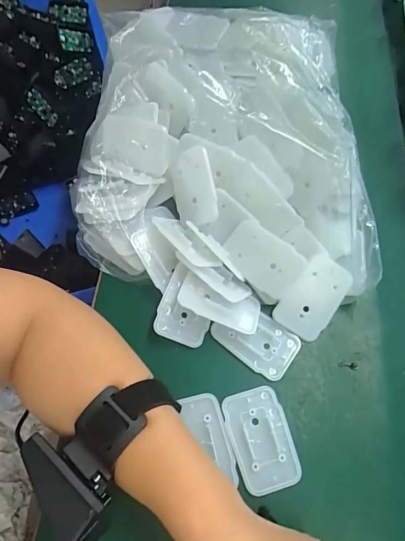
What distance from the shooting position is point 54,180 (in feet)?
2.02

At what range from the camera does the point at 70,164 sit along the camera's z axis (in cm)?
58.7

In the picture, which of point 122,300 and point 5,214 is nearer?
point 122,300

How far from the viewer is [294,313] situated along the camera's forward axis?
1.013 feet

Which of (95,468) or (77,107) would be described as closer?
(95,468)

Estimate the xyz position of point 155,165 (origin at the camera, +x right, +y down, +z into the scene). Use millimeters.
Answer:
(-43, -97, 340)

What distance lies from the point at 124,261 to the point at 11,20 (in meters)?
0.51

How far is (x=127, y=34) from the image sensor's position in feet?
1.26

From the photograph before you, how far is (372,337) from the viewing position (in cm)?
30.8

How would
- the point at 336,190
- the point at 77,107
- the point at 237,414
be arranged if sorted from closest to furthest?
the point at 237,414 < the point at 336,190 < the point at 77,107

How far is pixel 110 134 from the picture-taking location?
335 mm

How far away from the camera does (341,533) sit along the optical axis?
0.844 feet

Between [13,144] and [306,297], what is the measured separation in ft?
1.76

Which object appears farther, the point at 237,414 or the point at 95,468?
the point at 237,414

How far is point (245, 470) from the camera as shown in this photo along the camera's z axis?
0.27 metres

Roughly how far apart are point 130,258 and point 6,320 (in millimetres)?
112

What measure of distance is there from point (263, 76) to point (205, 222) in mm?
152

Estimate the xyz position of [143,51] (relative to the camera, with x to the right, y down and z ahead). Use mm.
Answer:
(-60, -226, 376)

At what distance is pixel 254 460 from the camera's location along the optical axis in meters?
0.27

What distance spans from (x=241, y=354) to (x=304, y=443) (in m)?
0.08

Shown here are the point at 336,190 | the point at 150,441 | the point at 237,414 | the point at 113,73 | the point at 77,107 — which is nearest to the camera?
the point at 150,441

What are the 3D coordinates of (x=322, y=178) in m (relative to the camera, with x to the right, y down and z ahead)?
(0.102, -0.078, 0.312)

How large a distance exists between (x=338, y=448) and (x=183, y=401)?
0.12 meters
